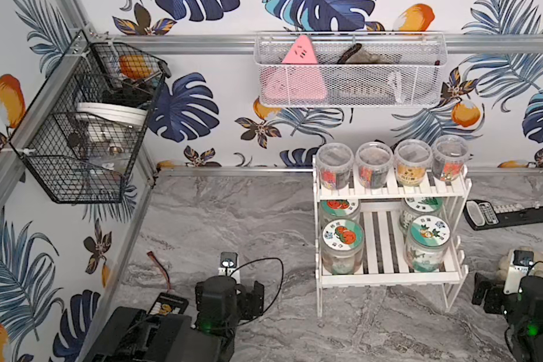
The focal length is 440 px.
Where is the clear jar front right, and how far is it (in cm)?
(413, 158), 79.5 cm
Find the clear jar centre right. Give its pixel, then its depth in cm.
(451, 154), 79.8 cm
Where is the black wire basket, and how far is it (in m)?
(93, 134), 0.926 m
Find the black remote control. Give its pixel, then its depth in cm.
(478, 214), 114.0 cm
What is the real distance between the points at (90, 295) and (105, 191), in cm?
34.2
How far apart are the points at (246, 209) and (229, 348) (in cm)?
48.2
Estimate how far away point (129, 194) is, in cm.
117.7
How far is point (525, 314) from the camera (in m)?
0.766
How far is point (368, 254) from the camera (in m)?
0.909
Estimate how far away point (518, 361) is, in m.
0.743
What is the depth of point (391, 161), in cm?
78.2
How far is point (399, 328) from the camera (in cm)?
94.5
